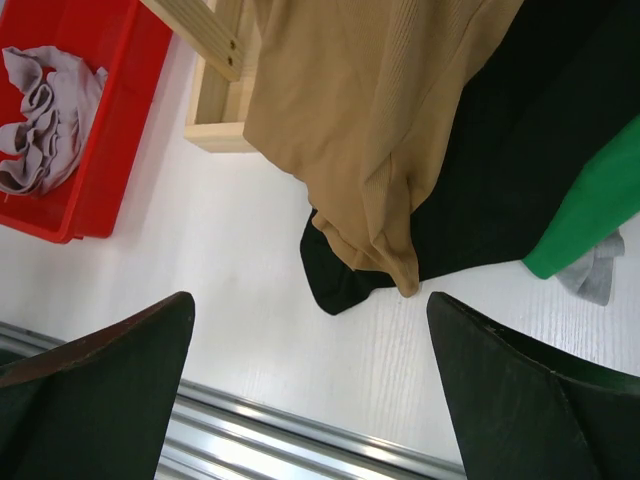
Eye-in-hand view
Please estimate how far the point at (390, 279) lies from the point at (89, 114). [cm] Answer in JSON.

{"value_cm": 47.5}

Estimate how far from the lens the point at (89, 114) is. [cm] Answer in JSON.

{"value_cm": 54.3}

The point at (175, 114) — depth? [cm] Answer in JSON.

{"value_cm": 53.8}

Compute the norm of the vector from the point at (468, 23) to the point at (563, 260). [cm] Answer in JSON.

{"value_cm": 22.7}

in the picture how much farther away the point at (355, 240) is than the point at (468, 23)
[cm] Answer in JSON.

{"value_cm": 20.5}

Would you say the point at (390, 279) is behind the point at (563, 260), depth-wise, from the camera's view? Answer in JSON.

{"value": true}

